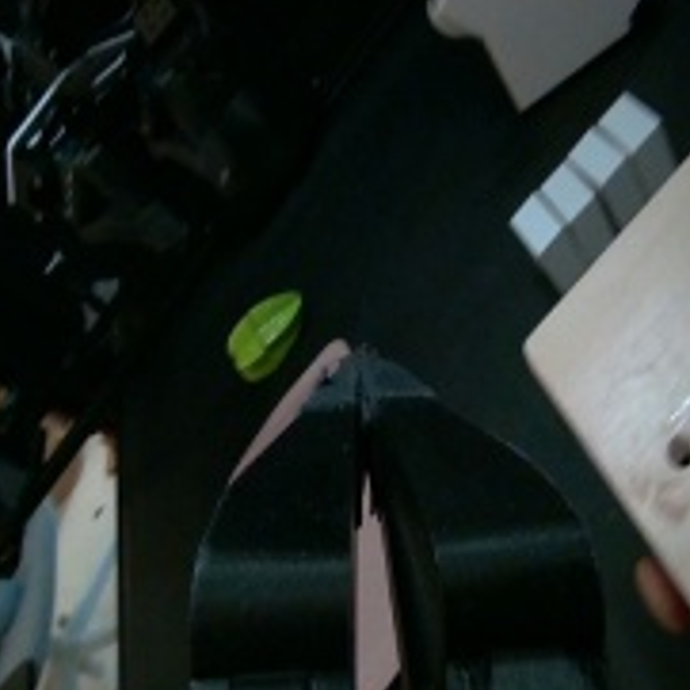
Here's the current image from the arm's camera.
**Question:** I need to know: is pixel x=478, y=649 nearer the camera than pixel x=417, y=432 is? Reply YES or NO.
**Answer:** YES

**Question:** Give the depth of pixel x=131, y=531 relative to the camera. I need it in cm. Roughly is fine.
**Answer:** 65 cm

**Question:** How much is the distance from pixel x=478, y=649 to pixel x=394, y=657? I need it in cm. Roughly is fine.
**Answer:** 31 cm

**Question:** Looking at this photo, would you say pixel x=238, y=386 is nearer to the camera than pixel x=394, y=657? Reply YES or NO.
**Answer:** NO

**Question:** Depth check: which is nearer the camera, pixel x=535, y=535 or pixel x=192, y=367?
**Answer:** pixel x=535, y=535

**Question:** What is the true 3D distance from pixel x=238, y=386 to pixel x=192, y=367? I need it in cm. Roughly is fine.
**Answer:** 11 cm

